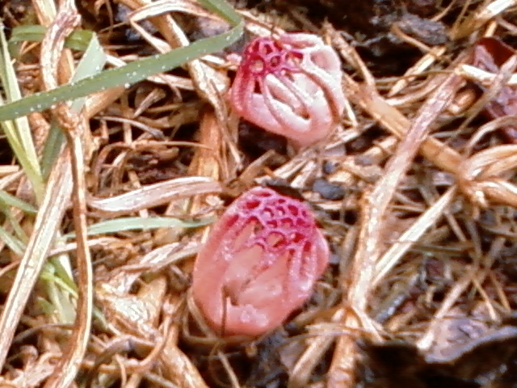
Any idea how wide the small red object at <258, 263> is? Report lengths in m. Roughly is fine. Looks like 0.02 meters.
